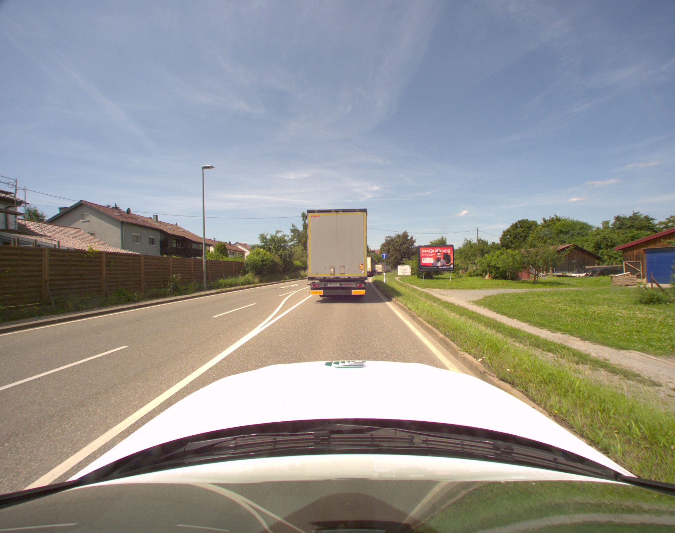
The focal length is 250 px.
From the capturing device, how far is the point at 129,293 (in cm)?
1128

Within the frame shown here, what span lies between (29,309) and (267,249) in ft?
80.6

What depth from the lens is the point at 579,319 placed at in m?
8.03

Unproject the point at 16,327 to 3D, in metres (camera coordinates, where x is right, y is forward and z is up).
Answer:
(-8.24, 6.40, -1.57)

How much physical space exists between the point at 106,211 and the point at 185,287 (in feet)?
92.4

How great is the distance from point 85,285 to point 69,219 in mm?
32872

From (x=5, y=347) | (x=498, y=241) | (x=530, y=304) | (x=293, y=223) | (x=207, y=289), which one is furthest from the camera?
(x=498, y=241)

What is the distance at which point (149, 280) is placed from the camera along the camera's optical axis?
12367mm

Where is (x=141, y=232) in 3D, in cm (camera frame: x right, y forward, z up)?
(-2739, 3449, 433)

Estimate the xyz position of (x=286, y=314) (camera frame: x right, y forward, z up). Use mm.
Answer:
(-1830, 8258, -1601)

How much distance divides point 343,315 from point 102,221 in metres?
38.0

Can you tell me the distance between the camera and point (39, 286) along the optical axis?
8033 millimetres

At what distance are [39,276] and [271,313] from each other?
7.34 meters

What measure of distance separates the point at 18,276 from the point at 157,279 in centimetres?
543

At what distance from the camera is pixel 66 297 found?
338 inches

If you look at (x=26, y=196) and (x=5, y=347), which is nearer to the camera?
(x=5, y=347)

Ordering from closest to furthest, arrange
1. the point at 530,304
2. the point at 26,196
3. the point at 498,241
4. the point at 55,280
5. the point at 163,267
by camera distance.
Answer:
the point at 55,280 < the point at 530,304 < the point at 163,267 < the point at 26,196 < the point at 498,241

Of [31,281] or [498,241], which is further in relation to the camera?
[498,241]

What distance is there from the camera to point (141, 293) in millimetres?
11813

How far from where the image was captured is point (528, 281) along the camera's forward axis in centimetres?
2464

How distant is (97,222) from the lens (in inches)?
1221

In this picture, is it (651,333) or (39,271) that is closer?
(651,333)

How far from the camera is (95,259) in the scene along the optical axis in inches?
387
